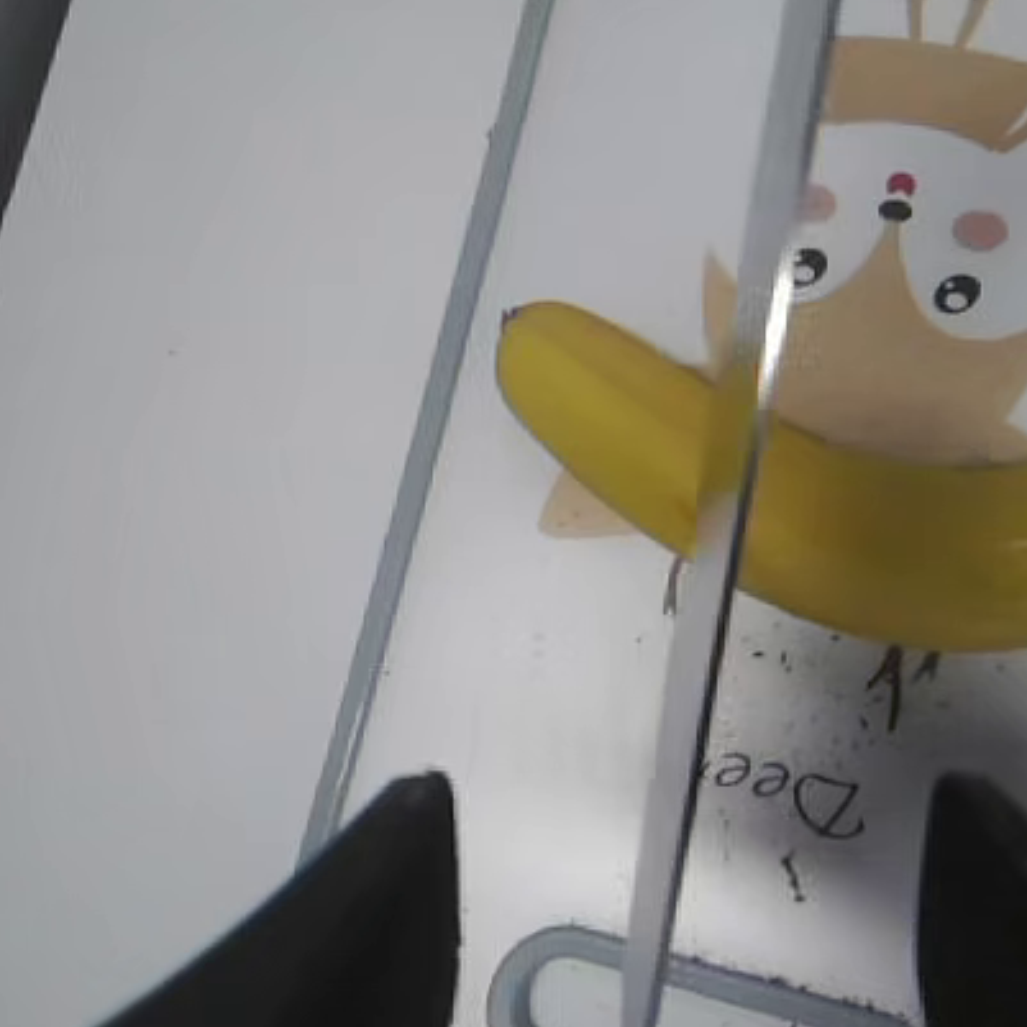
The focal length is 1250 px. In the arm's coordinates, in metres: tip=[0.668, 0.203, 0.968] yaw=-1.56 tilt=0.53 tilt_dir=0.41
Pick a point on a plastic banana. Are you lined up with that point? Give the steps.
Plastic banana: pixel (892, 549)
Spot straight below the gripper: (841, 771)
Error right in the image ~ 0.015 m
Error up in the image ~ 0.048 m
Image right, in the arm's axes = (cos(yaw), sin(yaw)) = (cos(-1.56), sin(-1.56)) = (0.011, -1.000)
Image up, in the arm's axes = (-sin(yaw), cos(yaw)) = (1.000, 0.011)
Move = error right * image right + error up * image up = 0.015 * (0.011, -1.000) + 0.048 * (1.000, 0.011) = (0.048, -0.014) m
Goal = tip + move = (0.668, 0.203) + (0.048, -0.014) = (0.716, 0.189) m
Length of the move = sqrt(0.048**2 + (-0.014)**2) = 0.050 m
Lined up (within 0.02 m)? 0.050 >= 0.02, so no
